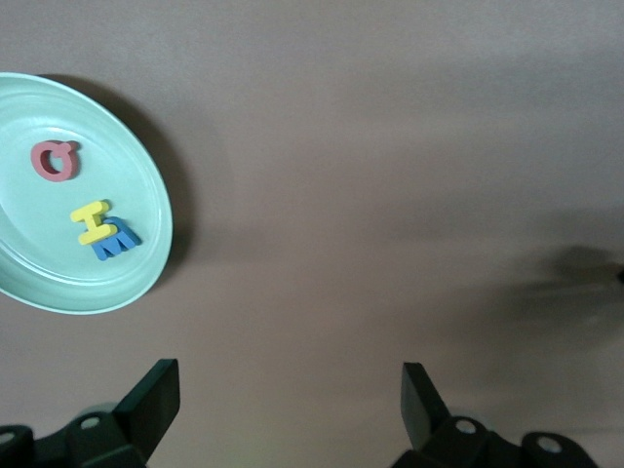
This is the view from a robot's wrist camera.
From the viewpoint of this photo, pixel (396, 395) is 40.3cm away.
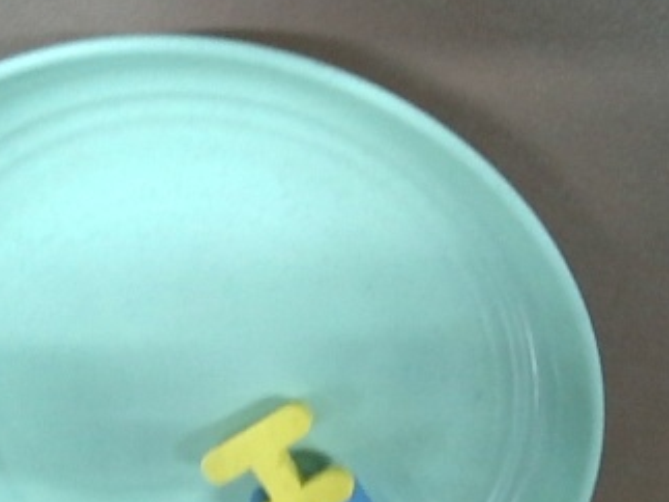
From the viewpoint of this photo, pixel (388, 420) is 21.4cm away.
